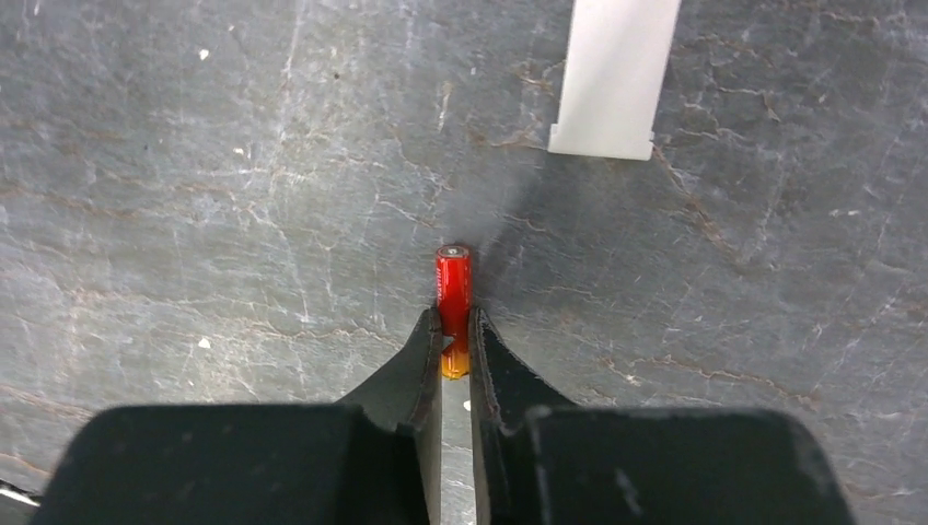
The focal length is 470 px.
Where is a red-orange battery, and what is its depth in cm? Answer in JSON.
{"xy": [452, 256], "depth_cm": 13.9}
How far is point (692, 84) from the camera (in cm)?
11.8
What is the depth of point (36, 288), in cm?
16.3
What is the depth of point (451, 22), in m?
0.117
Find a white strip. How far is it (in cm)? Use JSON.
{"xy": [619, 27], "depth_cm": 11.3}
